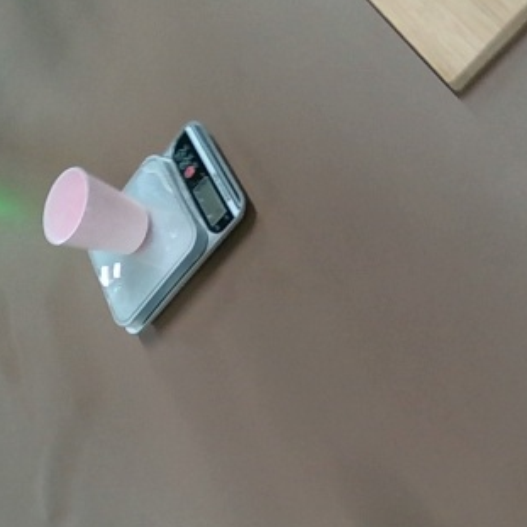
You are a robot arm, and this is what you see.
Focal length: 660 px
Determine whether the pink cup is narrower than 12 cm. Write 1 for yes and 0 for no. 1
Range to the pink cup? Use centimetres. 61.5 cm
